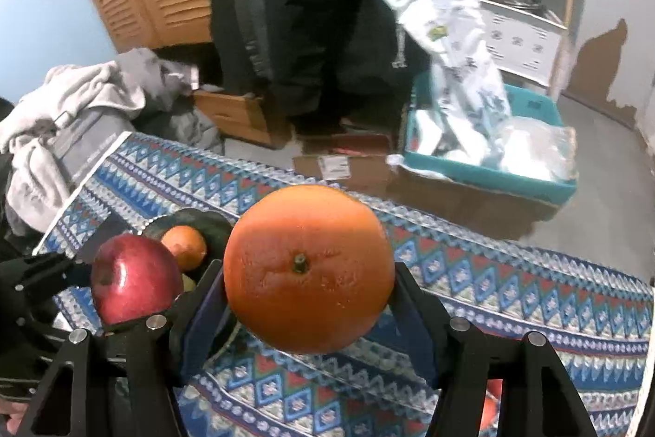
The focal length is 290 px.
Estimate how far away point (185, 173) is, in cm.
47.8
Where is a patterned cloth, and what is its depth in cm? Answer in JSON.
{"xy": [276, 422], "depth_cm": 22.3}
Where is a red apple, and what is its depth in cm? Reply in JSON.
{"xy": [137, 280], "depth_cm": 14.2}
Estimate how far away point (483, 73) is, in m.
0.460
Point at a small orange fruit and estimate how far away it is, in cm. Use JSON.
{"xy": [184, 240], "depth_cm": 35.1}
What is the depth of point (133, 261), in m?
0.146
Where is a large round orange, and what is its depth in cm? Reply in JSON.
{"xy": [308, 259], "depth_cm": 8.8}
